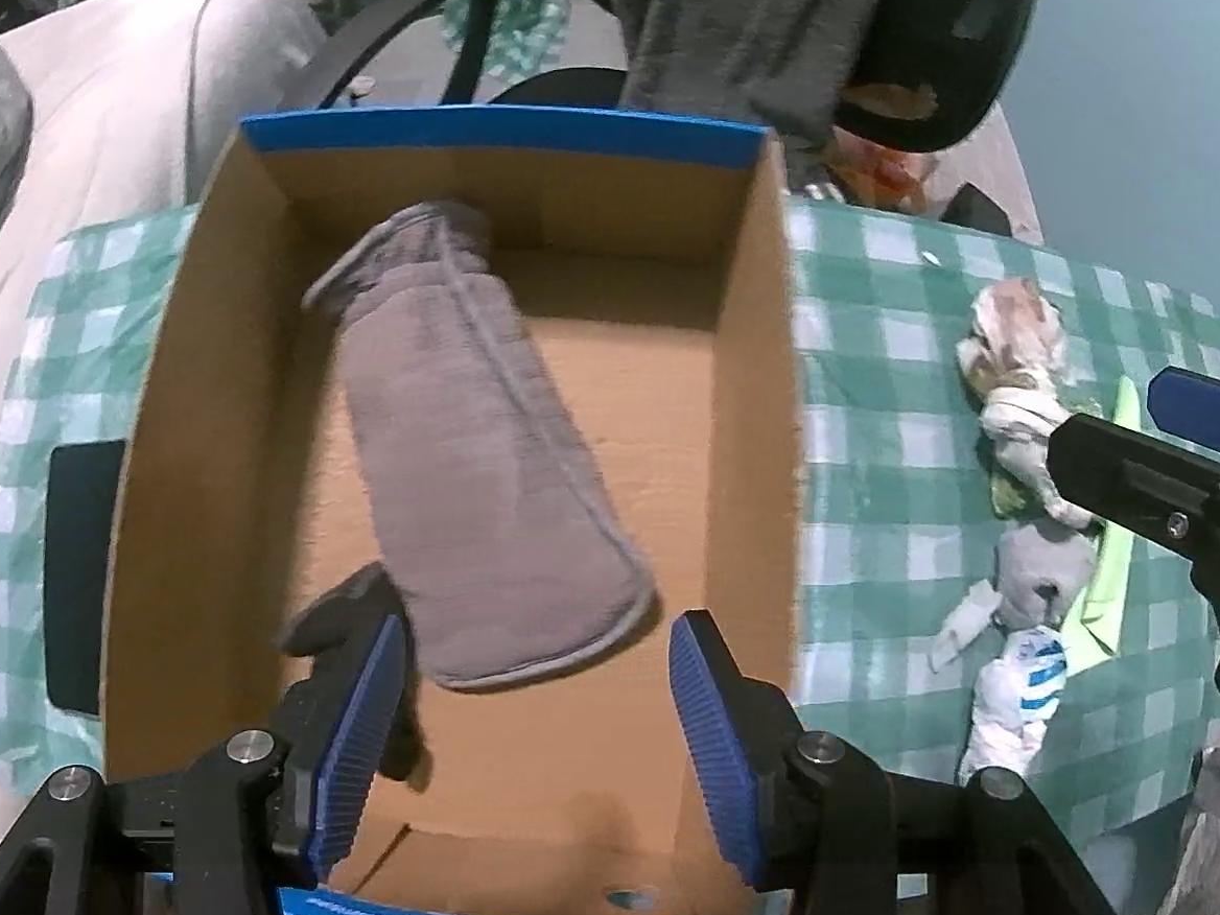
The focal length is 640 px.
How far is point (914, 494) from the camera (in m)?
0.29
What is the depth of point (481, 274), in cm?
28.4
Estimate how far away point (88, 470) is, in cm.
31.4
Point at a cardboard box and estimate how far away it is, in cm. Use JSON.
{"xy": [556, 843], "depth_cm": 26.7}
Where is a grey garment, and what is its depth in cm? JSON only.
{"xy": [503, 546], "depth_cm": 26.2}
